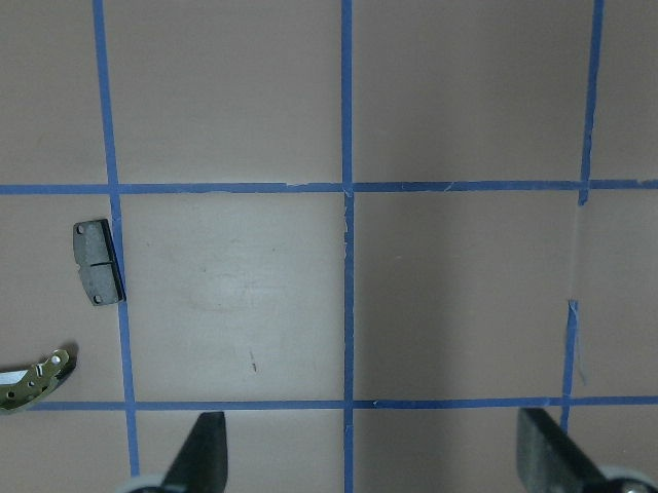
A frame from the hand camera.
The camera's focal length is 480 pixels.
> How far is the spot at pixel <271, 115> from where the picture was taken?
Roughly 472 millimetres
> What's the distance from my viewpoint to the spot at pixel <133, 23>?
Roughly 456 millimetres
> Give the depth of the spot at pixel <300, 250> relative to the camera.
Roughly 495 millimetres
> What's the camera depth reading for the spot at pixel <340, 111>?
Roughly 472 millimetres
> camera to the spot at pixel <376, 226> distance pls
Roughly 492 millimetres
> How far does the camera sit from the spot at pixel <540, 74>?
Roughly 469 millimetres
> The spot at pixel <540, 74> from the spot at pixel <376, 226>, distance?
Roughly 220 millimetres
